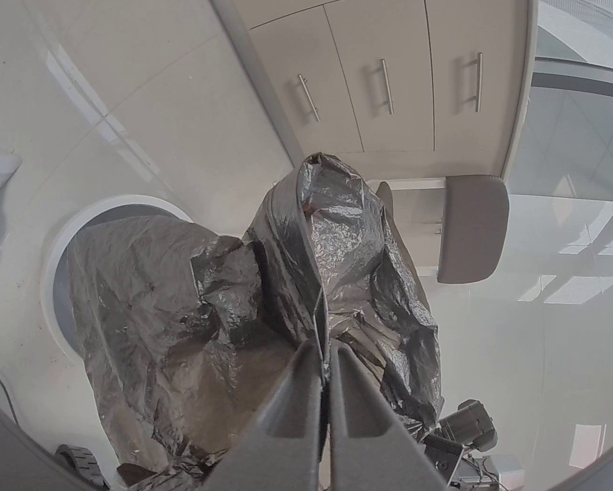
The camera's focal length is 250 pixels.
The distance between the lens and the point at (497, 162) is 57.5 centimeters.
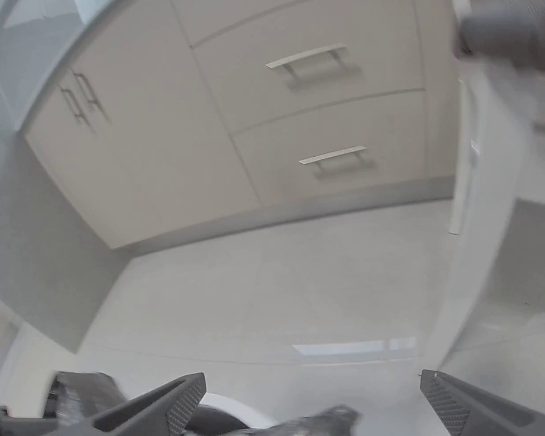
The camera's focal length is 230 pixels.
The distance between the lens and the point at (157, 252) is 97.8 centimeters.
